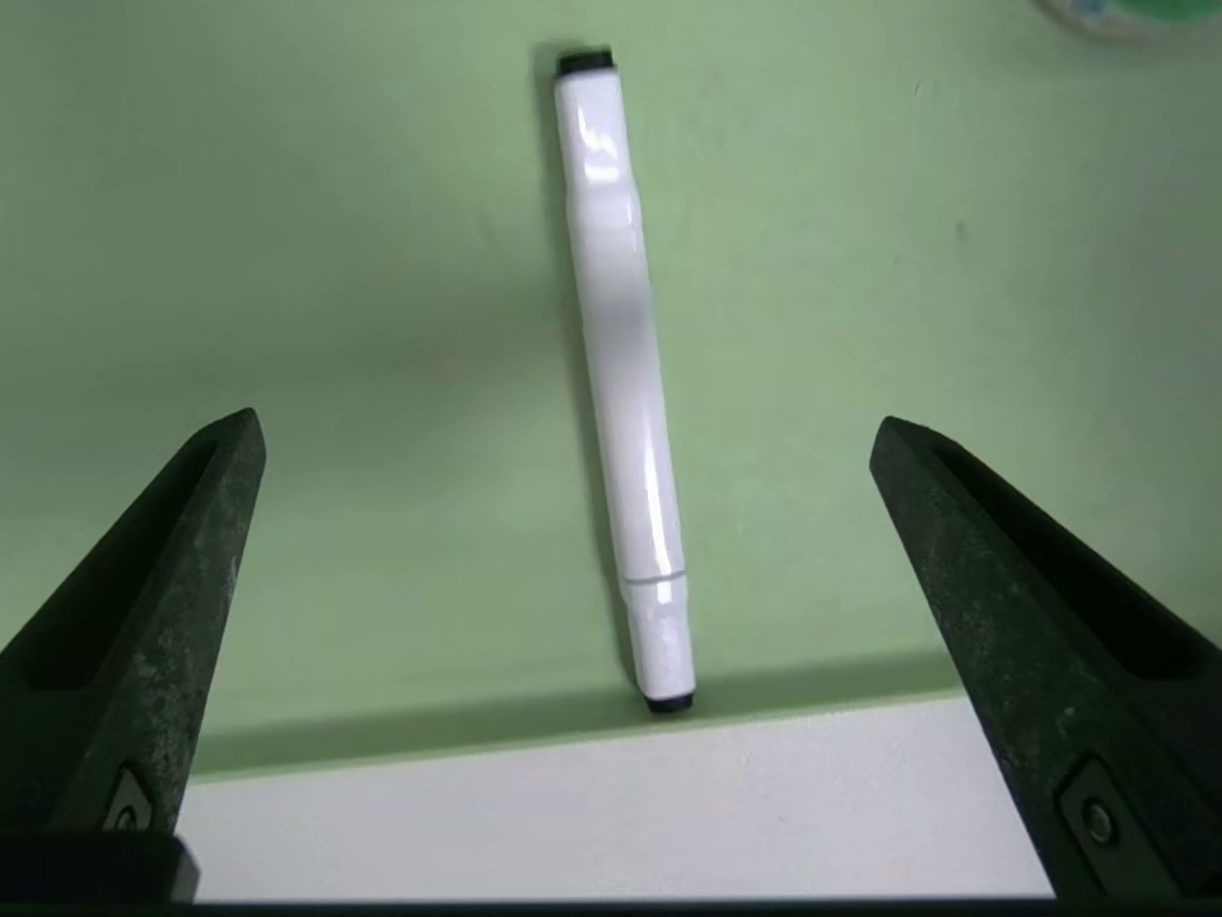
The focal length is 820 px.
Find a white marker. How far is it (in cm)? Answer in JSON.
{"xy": [625, 383], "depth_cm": 18.2}
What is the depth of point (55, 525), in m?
0.196
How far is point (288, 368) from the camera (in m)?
0.191
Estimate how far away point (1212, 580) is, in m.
0.220
